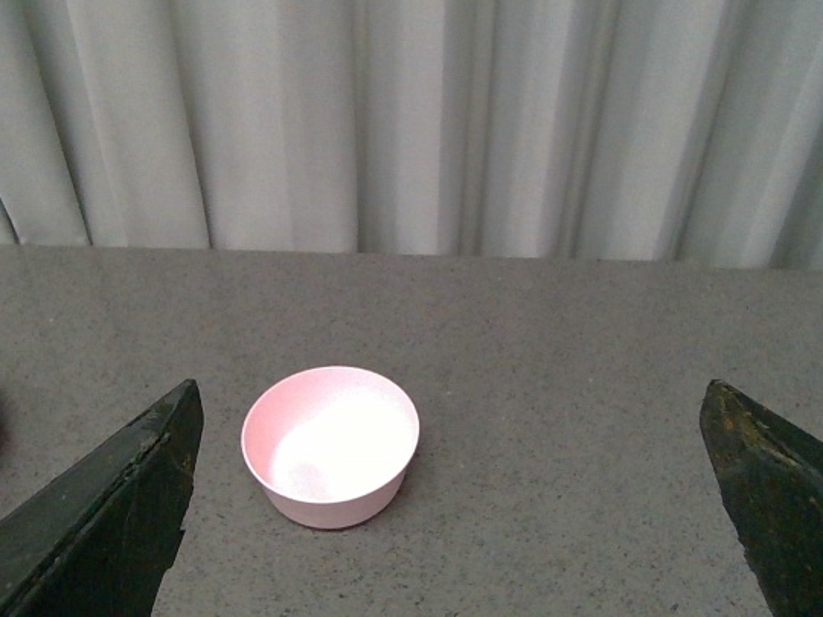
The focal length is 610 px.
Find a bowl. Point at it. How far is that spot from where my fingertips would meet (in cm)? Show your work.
Where the fingertips would meet: pixel (438, 395), depth ≈ 10.0 cm
Bowl: pixel (333, 444), depth ≈ 46.3 cm
Ahead = object depth - fingertip depth = 46.3 - 10.0 = 36.3 cm
Right of the fingertips ≈ -5.2 cm
Down from the fingertips ≈ 11.9 cm
Straight-line distance = sqrt(ahead^2 + right^2 + down^2) = sqrt(36.3^2 + (-5.2)^2 + 11.9^2) = 38.6 cm
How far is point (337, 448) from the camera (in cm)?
45.9
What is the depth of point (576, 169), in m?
0.703
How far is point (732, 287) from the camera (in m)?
0.661
